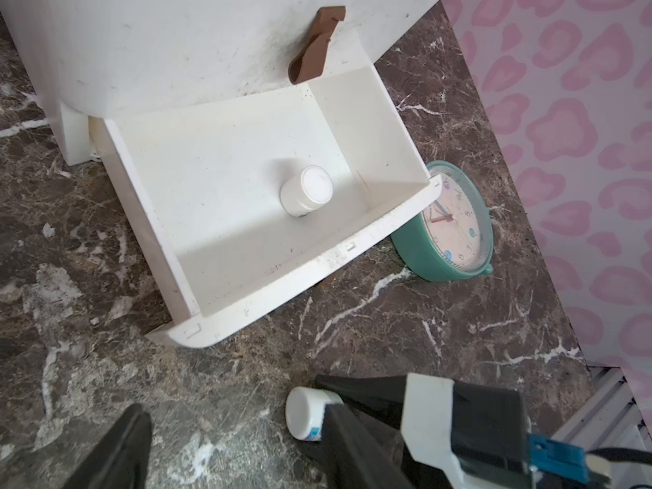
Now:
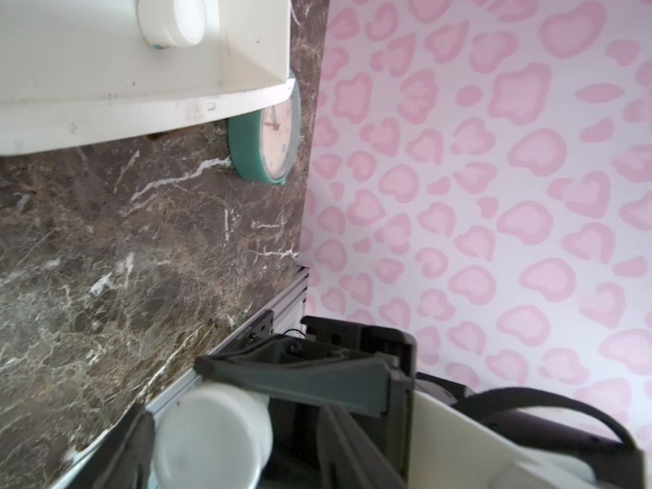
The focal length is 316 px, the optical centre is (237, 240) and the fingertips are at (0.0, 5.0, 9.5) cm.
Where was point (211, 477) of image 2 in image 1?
out of view
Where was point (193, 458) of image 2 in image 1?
out of view
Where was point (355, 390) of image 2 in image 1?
out of view
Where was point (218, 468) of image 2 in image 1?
out of view
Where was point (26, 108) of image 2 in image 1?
[217, 312]
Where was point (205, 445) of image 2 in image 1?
out of view
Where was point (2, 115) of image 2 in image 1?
[206, 322]
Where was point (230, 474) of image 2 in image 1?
out of view
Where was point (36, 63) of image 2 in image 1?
[227, 268]
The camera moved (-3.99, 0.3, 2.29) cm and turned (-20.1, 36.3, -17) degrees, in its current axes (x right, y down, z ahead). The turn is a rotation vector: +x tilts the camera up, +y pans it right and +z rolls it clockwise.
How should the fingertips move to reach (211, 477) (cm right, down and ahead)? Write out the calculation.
Match in image 1: out of view, so can't triangulate
Estimated depth ≈ 9.4 cm
Right of the camera ≈ -0.7 cm
Down from the camera ≈ 6.6 cm
Offset = (right, down, depth) - fingertips = (-0.7, 6.6, 9.4) - (0.0, 5.0, 9.5) = (-0.7, 1.6, -0.1) cm
Between the fingers? maybe
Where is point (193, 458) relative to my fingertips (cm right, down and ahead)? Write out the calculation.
Match in image 1: out of view, so can't triangulate
Estimated depth ≈ 9.6 cm
Right of the camera ≈ -1.3 cm
Down from the camera ≈ 6.2 cm
Offset = (right, down, depth) - fingertips = (-1.3, 6.2, 9.6) - (0.0, 5.0, 9.5) = (-1.3, 1.2, 0.1) cm
Between the fingers? maybe
